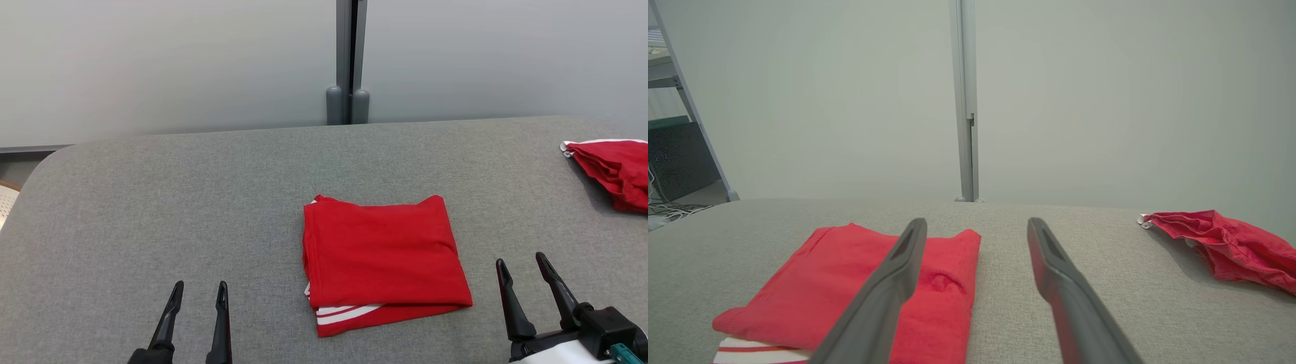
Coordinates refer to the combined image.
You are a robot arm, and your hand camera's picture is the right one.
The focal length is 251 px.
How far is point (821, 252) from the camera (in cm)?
27.8
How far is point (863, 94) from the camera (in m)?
0.749
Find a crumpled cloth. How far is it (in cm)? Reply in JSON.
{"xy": [1225, 245], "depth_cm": 24.2}
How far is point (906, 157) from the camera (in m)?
0.808
